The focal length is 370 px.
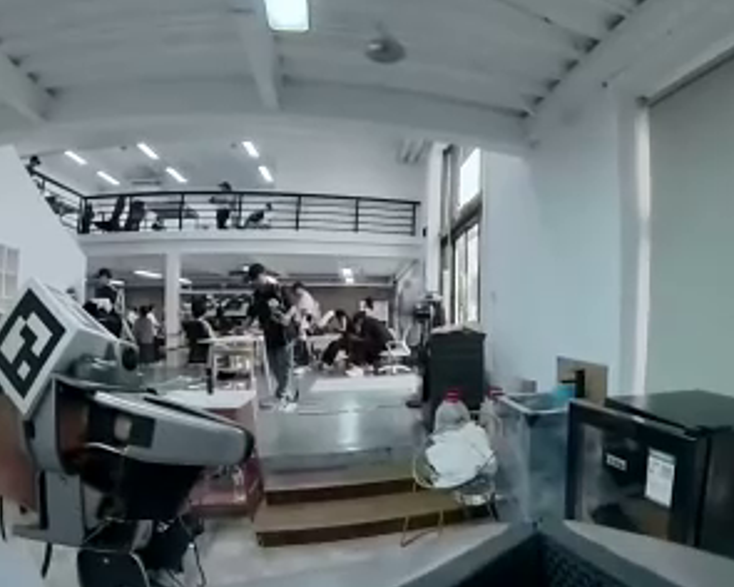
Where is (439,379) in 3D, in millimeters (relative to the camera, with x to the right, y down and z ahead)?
(546, 683, 2959)

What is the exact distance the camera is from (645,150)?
1.66 metres

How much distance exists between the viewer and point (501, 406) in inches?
74.05

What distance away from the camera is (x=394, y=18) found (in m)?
1.96

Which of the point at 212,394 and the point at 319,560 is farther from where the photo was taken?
the point at 212,394

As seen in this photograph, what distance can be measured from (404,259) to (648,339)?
4.88 m

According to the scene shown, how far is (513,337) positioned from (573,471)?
232.4 centimetres

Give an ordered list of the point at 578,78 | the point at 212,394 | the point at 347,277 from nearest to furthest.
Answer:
1. the point at 578,78
2. the point at 212,394
3. the point at 347,277

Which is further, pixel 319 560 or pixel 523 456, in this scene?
pixel 319 560

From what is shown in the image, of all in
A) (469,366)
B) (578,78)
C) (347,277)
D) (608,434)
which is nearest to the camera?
(608,434)

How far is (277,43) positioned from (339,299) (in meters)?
4.62

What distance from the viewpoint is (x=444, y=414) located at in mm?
2471

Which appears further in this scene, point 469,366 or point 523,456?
point 469,366

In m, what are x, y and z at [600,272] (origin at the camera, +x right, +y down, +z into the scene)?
(1.260, -0.147, 1.809)

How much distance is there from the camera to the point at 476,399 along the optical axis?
2.91 metres

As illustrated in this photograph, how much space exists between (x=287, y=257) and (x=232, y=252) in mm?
876

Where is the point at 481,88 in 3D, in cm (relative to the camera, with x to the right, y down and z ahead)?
(70.7, -149.5, 251.0)

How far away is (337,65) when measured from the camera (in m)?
2.46

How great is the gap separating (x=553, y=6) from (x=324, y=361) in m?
5.41

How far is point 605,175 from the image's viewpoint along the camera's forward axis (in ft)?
5.90

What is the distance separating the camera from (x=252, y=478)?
251.4 cm

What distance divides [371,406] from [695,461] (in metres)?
3.84

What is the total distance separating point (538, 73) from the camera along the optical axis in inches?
86.70
